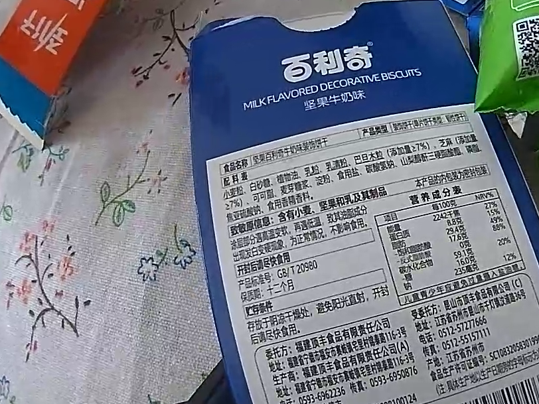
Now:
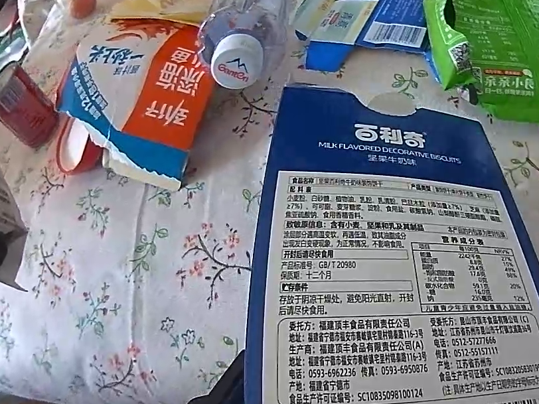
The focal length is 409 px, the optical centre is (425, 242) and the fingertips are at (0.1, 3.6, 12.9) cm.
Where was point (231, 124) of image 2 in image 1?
[135, 61]
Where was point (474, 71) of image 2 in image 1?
out of view
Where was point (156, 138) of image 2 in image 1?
[23, 69]
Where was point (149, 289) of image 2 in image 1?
out of view
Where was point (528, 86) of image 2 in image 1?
out of view
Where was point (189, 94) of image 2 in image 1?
[76, 6]
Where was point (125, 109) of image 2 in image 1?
[4, 16]
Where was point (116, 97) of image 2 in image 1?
out of view
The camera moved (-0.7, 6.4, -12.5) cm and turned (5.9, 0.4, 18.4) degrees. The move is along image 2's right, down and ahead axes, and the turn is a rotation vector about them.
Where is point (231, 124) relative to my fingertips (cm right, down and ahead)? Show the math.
Same point in image 1: (135, 61)
Lens distortion: too large to triangulate
Depth by eye ≈ 26.5 cm
Right of the camera ≈ -14.2 cm
Down from the camera ≈ -8.6 cm
Offset = (right, down, depth) − fingertips = (-14.2, -8.6, 26.5) − (0.1, 3.6, 12.9) = (-14.3, -12.2, 13.6) cm
Would the fingertips close on that exact spot? no
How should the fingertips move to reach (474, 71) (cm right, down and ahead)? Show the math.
Same point in image 1: out of view, so can't triangulate
Depth by eye ≈ 24.5 cm
Right of the camera ≈ 3.2 cm
Down from the camera ≈ -11.0 cm
Offset = (right, down, depth) − fingertips = (3.2, -11.0, 24.5) − (0.1, 3.6, 12.9) = (3.1, -14.6, 11.6) cm
Would the fingertips close on that exact spot? no
